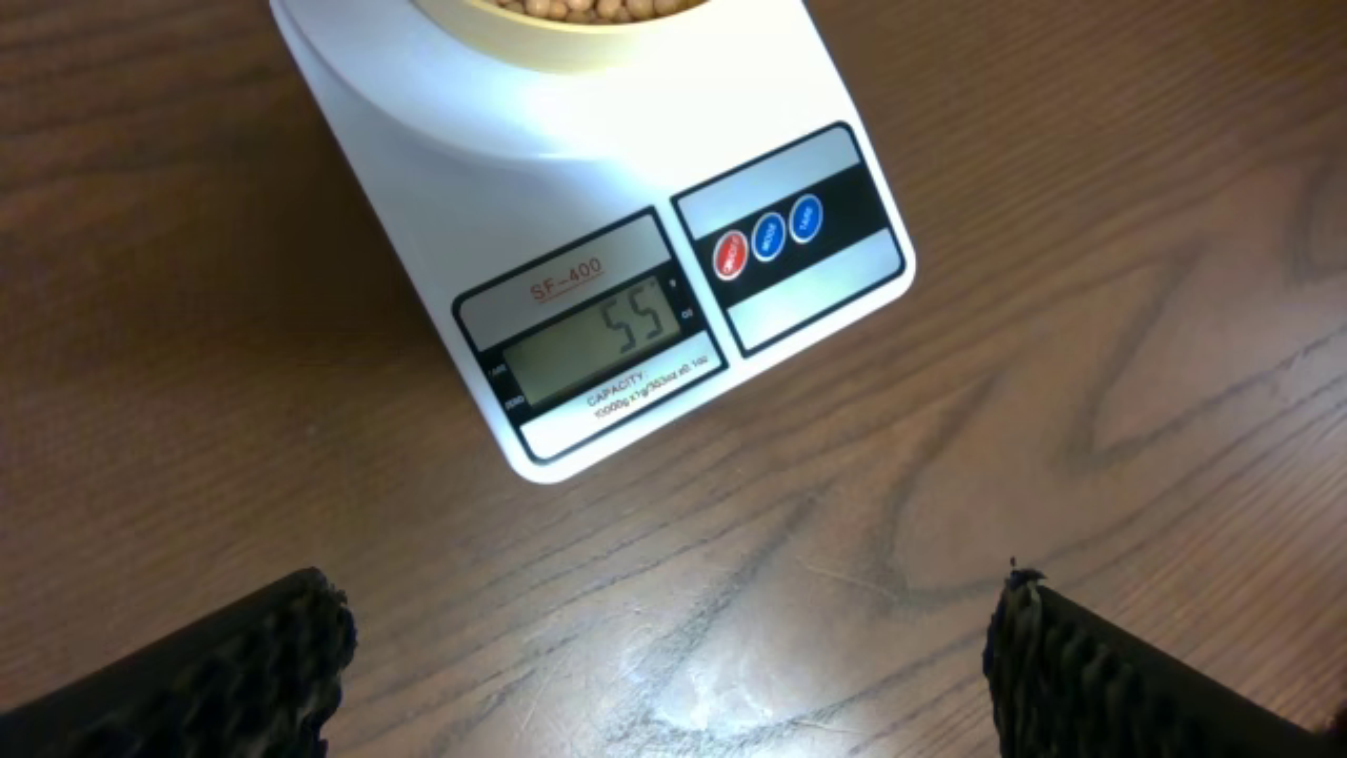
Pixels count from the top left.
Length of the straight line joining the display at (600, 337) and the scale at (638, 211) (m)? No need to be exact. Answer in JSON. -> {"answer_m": 0.04}
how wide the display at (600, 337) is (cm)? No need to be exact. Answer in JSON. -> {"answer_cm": 2}
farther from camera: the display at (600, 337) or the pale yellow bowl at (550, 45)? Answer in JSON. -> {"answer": "display"}
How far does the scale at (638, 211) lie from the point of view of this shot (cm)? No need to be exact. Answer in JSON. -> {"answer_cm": 21}
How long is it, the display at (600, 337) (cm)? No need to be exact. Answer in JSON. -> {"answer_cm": 5}
